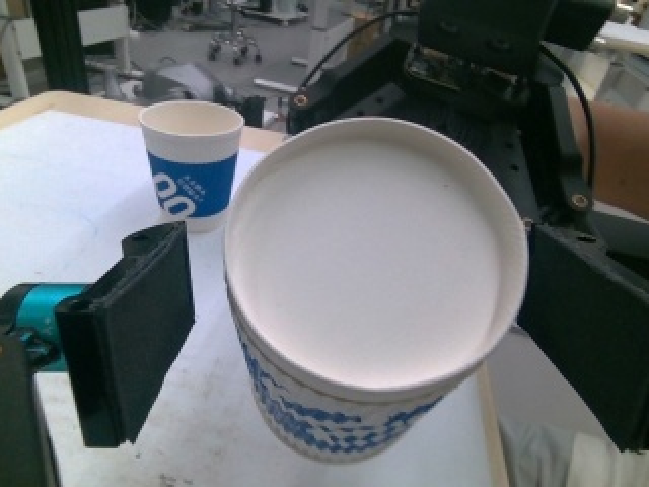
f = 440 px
what depth is the point at x=512, y=244 at
Give it in millimetres. Roughly is fine. Don't use digits.
=> eighty-three millimetres
The point at x=254, y=242 is how far from the camera, in millimetres? Roughly is fine. Don't use digits.
=> eighty-three millimetres
How much is the distance from the point at x=512, y=244 to the point at x=337, y=94, in millimetres? Roughly is fine. Don't use digits.
=> one hundred fourteen millimetres
Where along the depth axis is the point at x=445, y=256, counting from the camera, in millimetres? Roughly is fine. Don't use digits.
=> eighty-four millimetres
